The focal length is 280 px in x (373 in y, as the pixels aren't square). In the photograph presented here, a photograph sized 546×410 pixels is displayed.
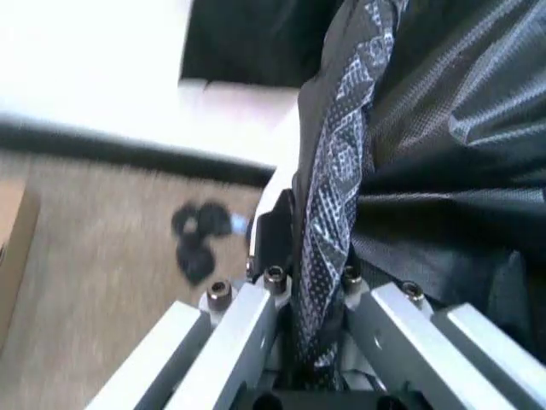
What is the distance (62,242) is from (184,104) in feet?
0.768

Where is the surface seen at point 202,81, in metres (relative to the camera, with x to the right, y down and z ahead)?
(-0.082, -0.109, 0.323)

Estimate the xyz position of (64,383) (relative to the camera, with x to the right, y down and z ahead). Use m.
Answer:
(-0.252, 0.161, 0.328)

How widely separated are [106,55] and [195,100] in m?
0.125

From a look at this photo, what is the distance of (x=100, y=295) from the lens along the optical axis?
1.269 ft

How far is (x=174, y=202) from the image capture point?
50.2 centimetres

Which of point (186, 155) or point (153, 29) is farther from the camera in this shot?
point (186, 155)

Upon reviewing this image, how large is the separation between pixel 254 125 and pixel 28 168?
0.358 metres

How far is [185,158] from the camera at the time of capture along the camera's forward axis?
1.646ft

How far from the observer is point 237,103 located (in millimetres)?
453

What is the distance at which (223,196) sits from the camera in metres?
0.553

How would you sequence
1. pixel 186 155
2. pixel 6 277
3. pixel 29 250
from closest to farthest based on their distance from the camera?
pixel 6 277 → pixel 29 250 → pixel 186 155

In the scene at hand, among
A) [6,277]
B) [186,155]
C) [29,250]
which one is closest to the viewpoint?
[6,277]

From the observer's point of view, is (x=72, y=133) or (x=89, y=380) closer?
(x=89, y=380)

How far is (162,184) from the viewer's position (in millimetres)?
506

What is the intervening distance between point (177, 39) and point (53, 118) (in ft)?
0.697

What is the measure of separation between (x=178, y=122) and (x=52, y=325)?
10.75 inches

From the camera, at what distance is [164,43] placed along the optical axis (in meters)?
0.360

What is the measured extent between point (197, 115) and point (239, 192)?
0.161m

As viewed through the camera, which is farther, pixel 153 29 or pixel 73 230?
pixel 73 230

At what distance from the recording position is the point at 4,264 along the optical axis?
1.038 feet

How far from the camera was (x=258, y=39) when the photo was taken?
0.320 meters

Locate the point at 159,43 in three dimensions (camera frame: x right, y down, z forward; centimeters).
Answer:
(-14.8, -16.0, 35.8)
